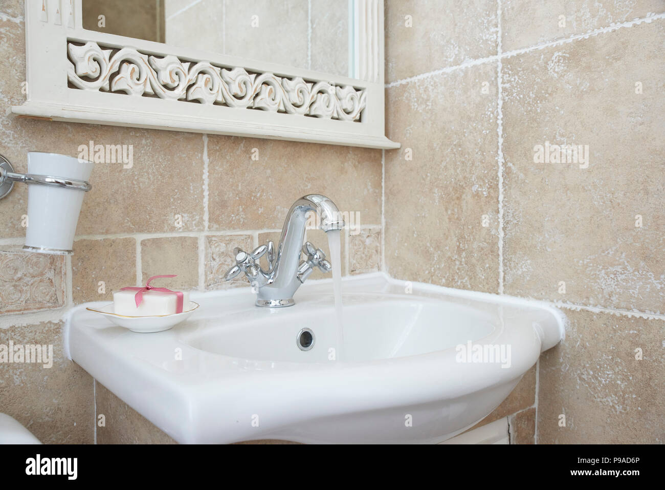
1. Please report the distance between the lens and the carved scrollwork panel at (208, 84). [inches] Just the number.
36.9
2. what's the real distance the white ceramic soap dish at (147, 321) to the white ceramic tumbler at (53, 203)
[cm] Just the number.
16.5
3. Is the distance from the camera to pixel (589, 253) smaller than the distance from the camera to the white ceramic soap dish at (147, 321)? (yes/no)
no
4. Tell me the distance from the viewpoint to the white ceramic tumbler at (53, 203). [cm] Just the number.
74.5
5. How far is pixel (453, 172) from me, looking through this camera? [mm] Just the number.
1051
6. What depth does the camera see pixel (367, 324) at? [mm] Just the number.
963
